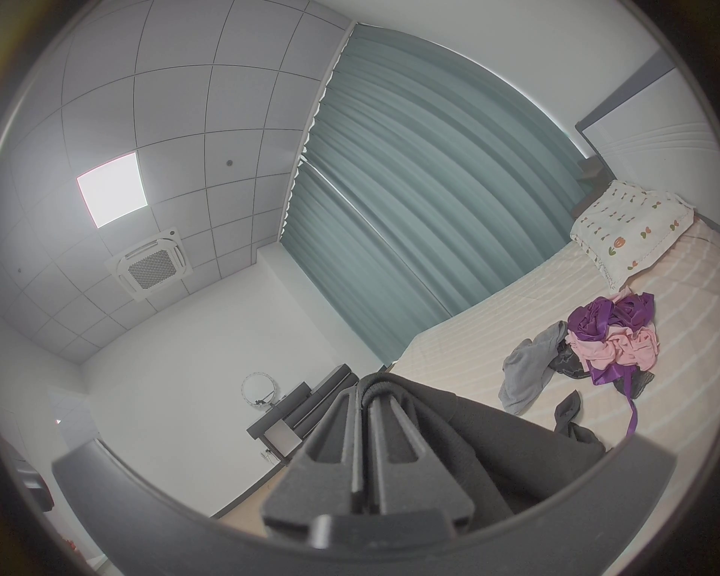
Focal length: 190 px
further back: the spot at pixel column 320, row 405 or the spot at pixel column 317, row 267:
the spot at pixel column 317, row 267
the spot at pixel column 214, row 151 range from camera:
1.33 m
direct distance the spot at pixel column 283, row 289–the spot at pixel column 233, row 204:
1.52 m
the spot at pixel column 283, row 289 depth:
3.07 m
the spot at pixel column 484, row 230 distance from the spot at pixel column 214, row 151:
2.50 m
